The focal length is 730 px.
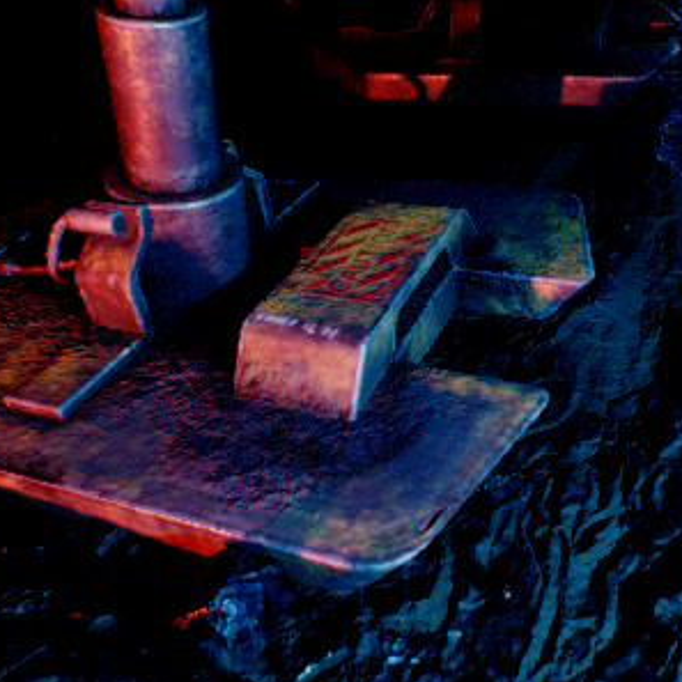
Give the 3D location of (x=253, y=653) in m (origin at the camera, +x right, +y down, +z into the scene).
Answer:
(-0.15, 0.58, 1.41)

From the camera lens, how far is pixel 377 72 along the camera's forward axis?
158 inches

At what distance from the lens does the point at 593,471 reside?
5.48 feet

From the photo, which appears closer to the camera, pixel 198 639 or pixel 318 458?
pixel 198 639

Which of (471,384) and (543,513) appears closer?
(543,513)

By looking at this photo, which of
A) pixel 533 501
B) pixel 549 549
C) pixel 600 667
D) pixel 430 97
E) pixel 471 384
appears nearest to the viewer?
pixel 600 667

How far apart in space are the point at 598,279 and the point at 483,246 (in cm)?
41

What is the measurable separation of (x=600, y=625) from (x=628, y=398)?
0.73m

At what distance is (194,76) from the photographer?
76.2 inches

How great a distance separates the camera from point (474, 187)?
269 centimetres

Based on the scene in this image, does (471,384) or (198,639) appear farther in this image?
(471,384)

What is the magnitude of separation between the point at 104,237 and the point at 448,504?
4.00ft

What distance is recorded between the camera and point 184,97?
1951 mm

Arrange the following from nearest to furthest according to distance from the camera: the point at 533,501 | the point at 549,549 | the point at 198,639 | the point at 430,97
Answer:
the point at 198,639 → the point at 549,549 → the point at 533,501 → the point at 430,97

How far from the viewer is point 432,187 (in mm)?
2733

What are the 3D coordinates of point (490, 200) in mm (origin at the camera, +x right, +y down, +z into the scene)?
(545, -504, 2578)

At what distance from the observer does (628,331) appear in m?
2.14

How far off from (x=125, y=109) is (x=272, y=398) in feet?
2.75

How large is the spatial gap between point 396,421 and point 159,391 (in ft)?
2.07

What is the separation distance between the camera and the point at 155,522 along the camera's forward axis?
5.41 ft

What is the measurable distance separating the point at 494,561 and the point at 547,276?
0.94 metres

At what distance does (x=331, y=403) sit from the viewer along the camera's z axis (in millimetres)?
1781

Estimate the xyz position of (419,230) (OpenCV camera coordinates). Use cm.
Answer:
(24, -33, 215)
